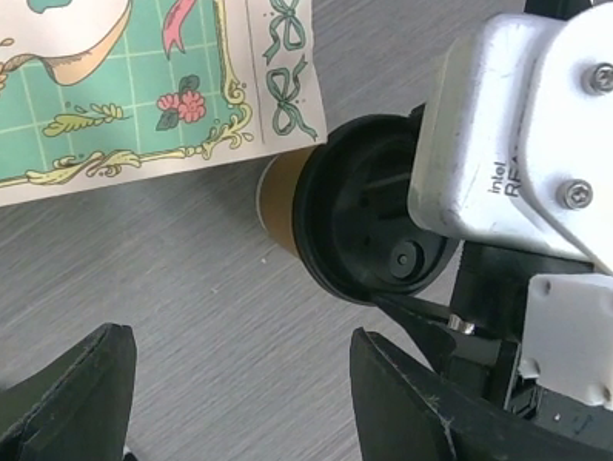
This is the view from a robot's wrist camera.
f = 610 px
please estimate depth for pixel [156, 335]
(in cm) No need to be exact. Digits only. 34
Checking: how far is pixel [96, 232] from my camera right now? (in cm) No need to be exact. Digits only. 32
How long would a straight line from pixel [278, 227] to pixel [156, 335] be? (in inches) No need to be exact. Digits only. 4
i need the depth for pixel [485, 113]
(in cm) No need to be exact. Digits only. 15
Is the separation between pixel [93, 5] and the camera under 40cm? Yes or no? Yes
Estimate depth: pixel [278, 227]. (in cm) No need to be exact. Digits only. 31
